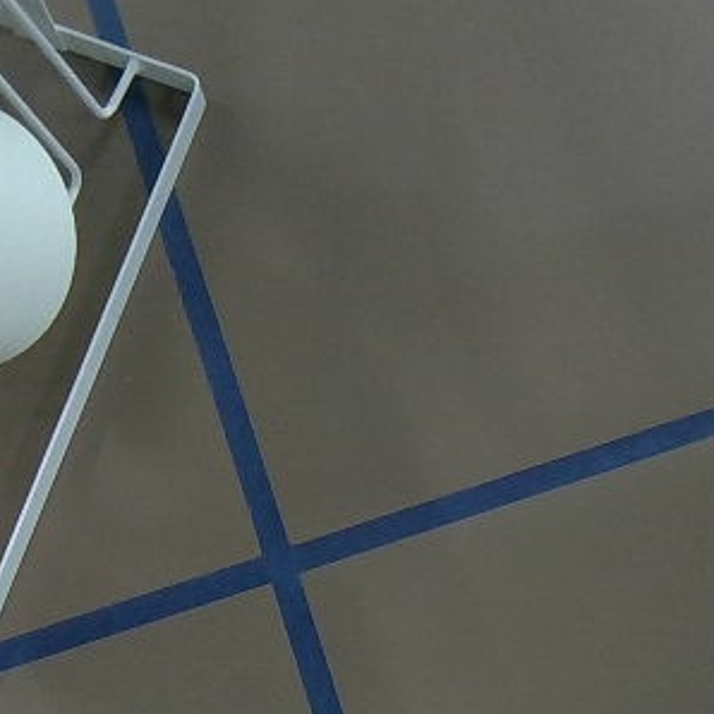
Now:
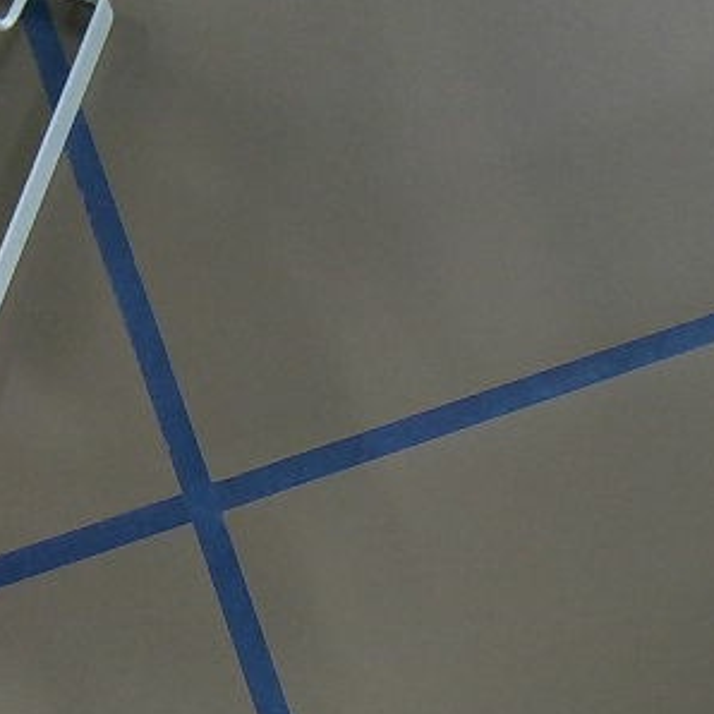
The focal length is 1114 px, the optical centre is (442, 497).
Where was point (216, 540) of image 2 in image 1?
[293, 600]
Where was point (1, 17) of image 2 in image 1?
[102, 106]
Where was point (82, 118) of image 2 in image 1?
[175, 199]
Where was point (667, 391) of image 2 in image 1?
out of view
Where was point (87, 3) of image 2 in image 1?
[182, 92]
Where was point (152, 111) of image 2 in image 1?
[240, 193]
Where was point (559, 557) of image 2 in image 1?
[619, 622]
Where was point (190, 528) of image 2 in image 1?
[269, 588]
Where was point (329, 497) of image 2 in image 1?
[400, 560]
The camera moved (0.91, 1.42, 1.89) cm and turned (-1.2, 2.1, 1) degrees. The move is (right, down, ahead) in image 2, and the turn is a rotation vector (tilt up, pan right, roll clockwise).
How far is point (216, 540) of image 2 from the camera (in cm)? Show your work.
Match in image 1: (293, 600)
Lens distortion: small
Without the rotation = (293, 600) rotated by (1.2, -2.1, -1) degrees = (253, 580)
Parallax in y = 580 - 540 = 40 px
Pixels from centre = 580 - 497 = 83 px
Depth = (focal length * move down - pixels from centre * move ahead) / parallax = (1114 * 1.42 - 83 * 1.89) / 40 = (1581.88 - 156.87) / 40 = 1425.01 / 40 = 35.6 cm
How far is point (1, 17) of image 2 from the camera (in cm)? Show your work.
Match in image 1: (102, 106)
Lens distortion: small
Without the rotation = (102, 106) rotated by (1.2, -2.1, -1) degrees = (47, 81)
Parallax in y = 81 - 17 = 64 px
Pixels from centre = 81 - 497 = -416 px
Depth = (focal length * move down - pixels from centre * move ahead) / parallax = (1114 * 1.42 - (-416) * 1.89) / 64 = (1581.88 - (-786.24)) / 64 = 2368.12 / 64 = 37.0 cm
